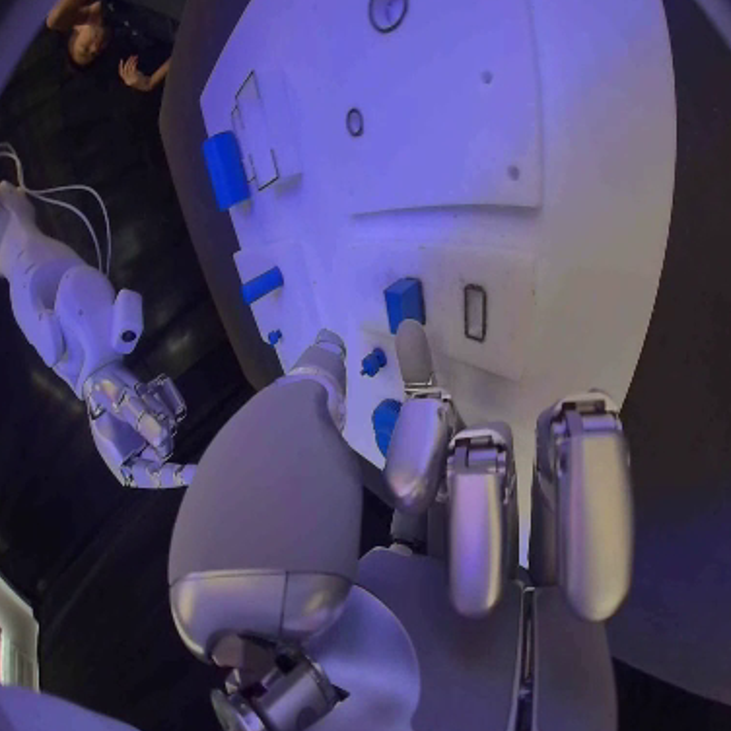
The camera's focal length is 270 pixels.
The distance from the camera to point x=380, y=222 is 14.6 centimetres.
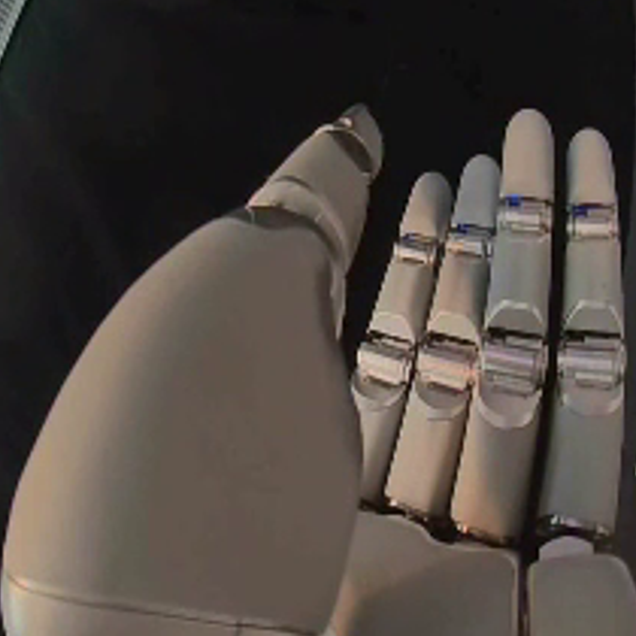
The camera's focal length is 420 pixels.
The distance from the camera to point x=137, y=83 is 73.3 centimetres.
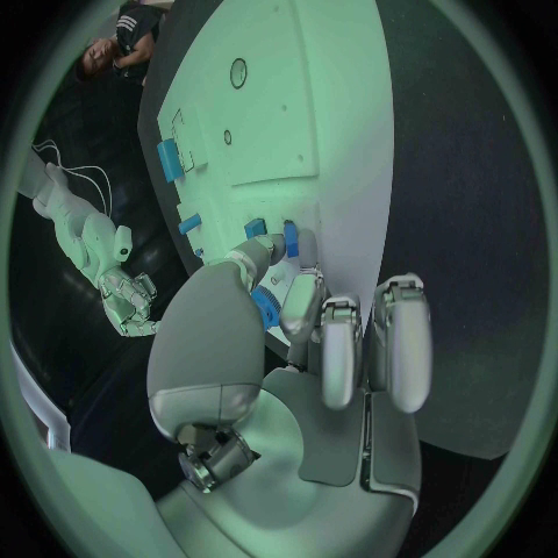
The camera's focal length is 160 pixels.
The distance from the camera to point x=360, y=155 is 8.2 centimetres.
